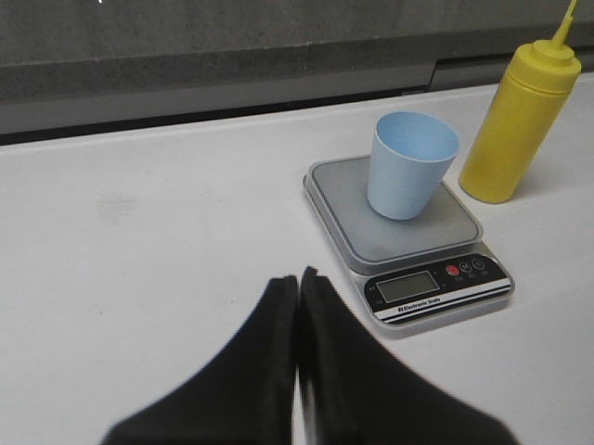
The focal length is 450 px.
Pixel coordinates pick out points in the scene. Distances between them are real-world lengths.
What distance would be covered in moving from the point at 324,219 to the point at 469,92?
40.1cm

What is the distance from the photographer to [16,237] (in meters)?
0.431

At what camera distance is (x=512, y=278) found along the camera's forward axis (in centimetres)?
42.5

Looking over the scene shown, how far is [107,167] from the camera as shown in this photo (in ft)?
1.684

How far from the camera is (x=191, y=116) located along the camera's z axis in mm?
594

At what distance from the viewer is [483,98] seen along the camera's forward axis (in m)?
0.704

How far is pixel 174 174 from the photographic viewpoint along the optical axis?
0.515 meters

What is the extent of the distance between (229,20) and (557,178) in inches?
18.20

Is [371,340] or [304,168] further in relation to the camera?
[304,168]

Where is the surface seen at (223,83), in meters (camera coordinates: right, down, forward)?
(-0.094, -0.149, 0.574)

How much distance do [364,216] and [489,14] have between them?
1.481ft

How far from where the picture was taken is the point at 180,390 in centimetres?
6.7

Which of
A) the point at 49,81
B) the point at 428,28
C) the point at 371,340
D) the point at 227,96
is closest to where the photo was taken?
the point at 371,340

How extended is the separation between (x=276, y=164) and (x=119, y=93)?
20.1 cm

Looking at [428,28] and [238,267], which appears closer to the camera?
[238,267]

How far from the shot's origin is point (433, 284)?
16.18 inches

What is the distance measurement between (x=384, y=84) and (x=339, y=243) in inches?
13.32

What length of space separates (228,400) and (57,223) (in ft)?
1.459

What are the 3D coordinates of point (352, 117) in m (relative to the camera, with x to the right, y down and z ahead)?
(0.076, -0.118, 0.636)

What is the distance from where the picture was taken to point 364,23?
0.628 meters

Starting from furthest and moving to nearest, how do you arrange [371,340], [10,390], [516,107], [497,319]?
[516,107]
[497,319]
[10,390]
[371,340]

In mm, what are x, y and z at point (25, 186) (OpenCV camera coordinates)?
(-284, -16, 480)

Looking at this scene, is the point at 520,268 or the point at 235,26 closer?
the point at 520,268
